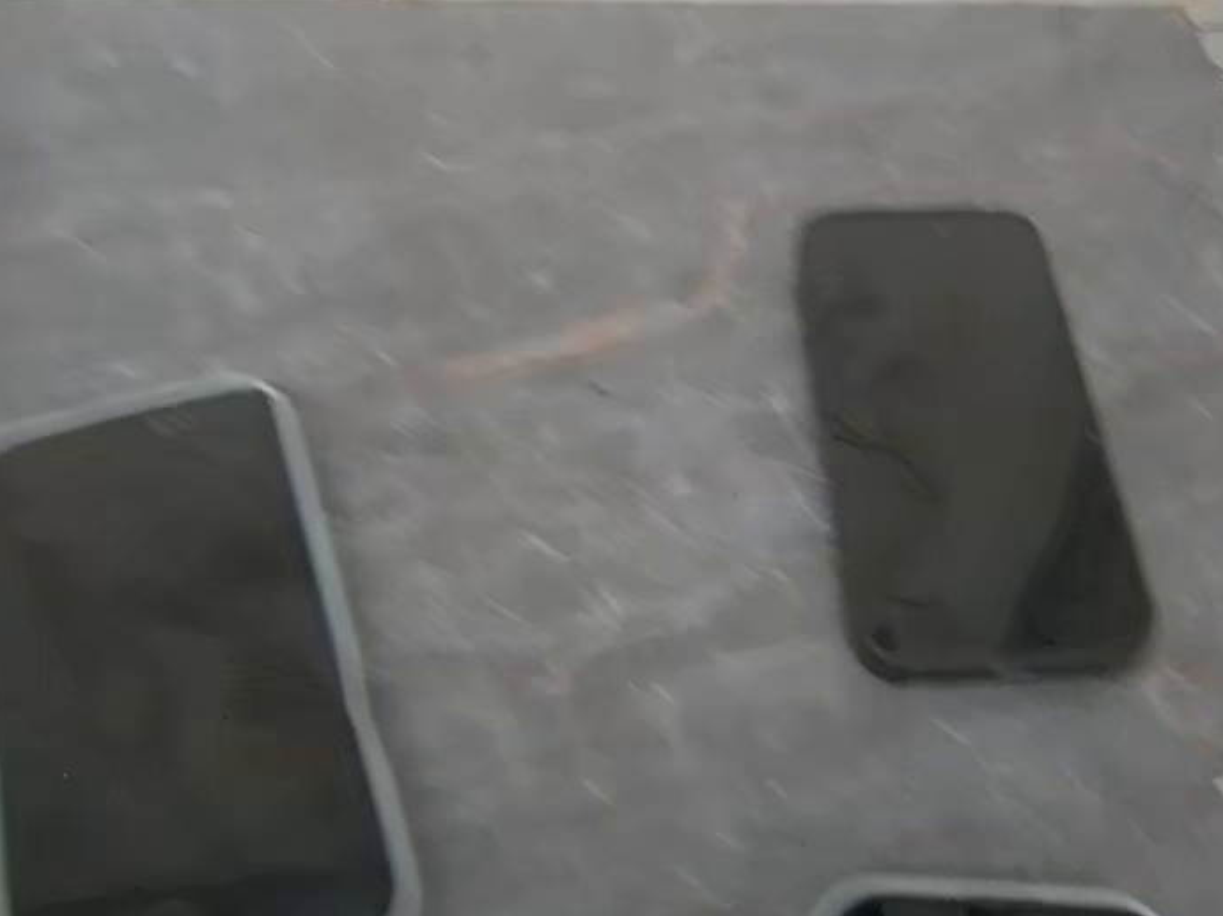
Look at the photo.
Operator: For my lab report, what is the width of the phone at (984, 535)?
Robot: 0.074 m
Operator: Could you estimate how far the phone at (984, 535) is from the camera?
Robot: 0.296 m
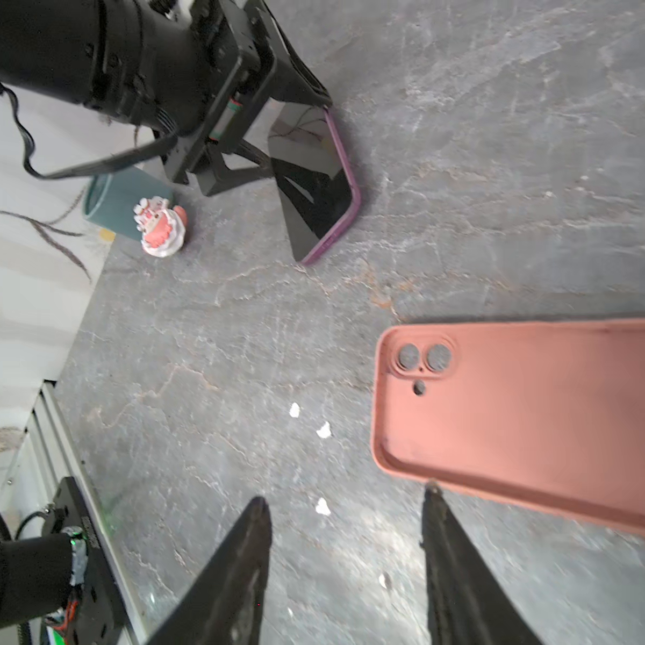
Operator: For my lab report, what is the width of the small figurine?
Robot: 0.049 m
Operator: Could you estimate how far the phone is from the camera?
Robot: 0.274 m
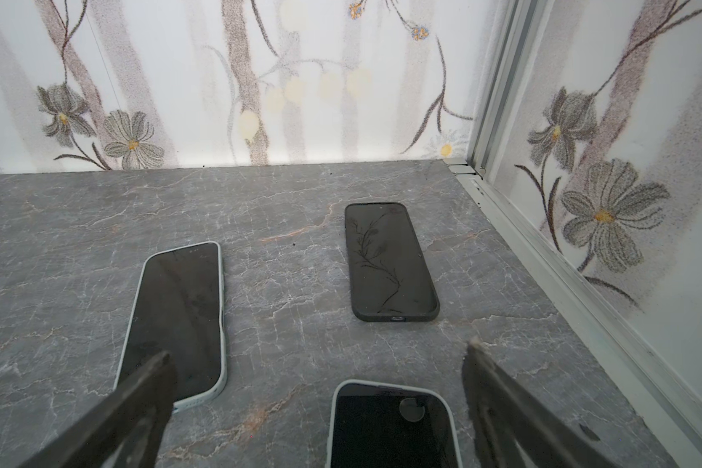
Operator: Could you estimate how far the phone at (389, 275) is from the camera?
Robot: 0.266 m
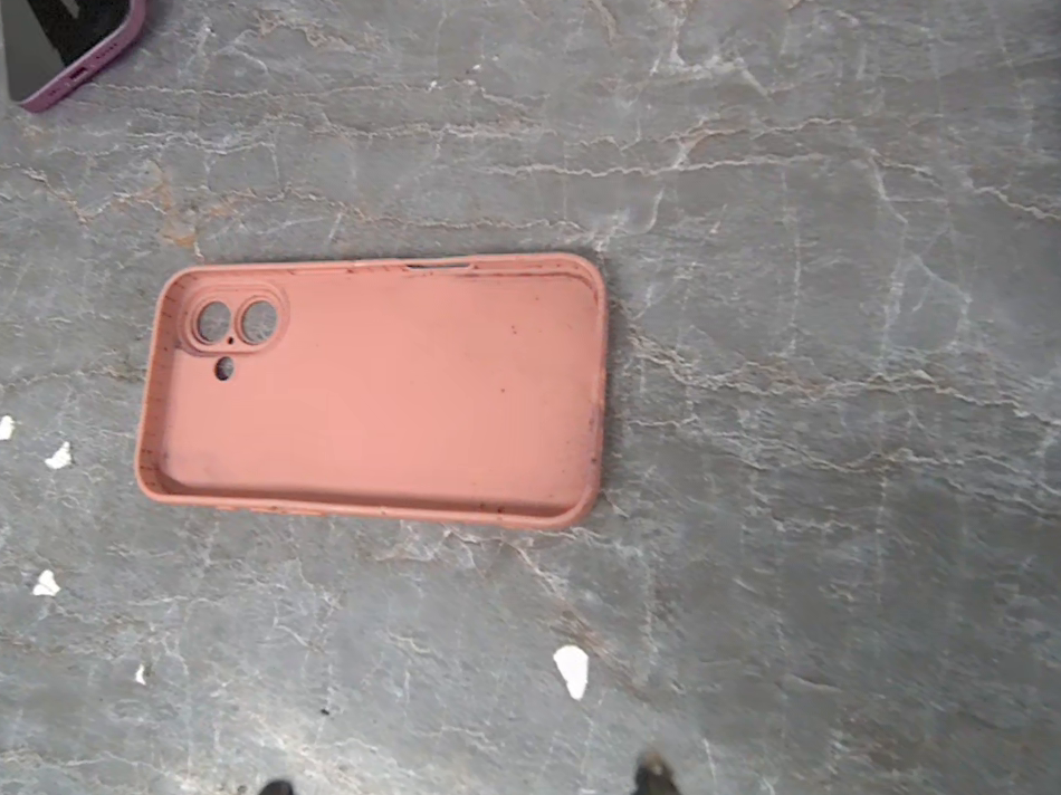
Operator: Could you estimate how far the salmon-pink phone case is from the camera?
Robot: 0.234 m
